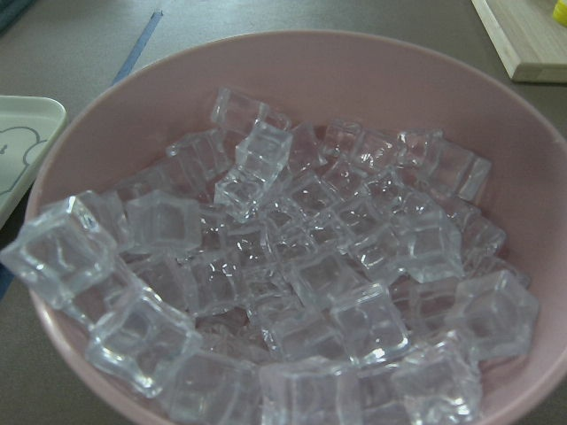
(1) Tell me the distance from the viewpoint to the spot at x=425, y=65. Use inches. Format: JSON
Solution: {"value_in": 8.1}
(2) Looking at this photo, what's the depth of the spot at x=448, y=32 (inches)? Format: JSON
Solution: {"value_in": 16.1}
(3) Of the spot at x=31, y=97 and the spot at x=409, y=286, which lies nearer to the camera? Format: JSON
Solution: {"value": "spot at x=409, y=286"}
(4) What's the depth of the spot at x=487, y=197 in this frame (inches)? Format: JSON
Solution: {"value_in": 7.7}
